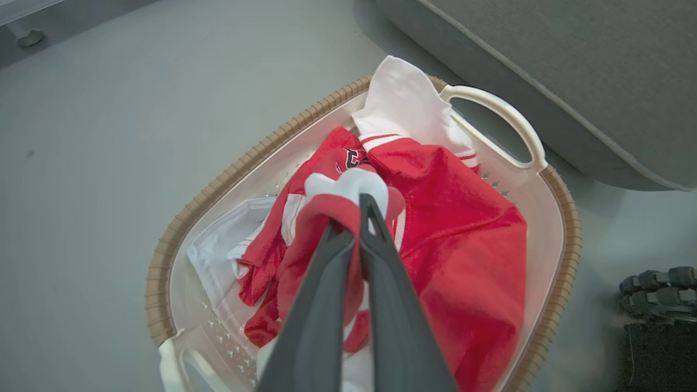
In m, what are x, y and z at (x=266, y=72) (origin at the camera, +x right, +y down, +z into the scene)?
(-0.127, -0.180, 0.414)

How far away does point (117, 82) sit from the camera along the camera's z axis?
1.152ft

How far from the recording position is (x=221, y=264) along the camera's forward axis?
7.54 inches

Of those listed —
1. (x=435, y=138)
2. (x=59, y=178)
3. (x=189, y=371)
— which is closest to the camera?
(x=189, y=371)

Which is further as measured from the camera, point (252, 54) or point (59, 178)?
point (252, 54)

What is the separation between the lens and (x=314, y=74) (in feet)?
1.409

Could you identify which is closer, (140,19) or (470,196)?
(470,196)

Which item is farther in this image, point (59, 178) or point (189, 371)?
point (59, 178)

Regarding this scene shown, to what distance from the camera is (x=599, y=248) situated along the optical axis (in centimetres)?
32.5

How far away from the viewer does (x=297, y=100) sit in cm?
40.2

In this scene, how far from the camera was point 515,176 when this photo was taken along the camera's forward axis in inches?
9.06

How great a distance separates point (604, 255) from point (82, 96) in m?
0.699

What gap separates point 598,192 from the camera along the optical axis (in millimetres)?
365

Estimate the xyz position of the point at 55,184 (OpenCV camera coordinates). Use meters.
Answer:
(-0.326, -0.004, 0.281)

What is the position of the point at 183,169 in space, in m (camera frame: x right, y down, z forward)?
(-0.200, -0.022, 0.322)

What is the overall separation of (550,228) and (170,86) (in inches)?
18.39

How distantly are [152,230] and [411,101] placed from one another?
0.297m

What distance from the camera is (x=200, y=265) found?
18.1 cm

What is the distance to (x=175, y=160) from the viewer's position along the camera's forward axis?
1.065 feet

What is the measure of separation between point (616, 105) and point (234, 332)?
1.332 feet

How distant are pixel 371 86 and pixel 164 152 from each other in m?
0.268

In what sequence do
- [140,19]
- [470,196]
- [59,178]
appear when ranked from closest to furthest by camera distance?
[470,196]
[59,178]
[140,19]

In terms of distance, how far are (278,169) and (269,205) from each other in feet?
0.106
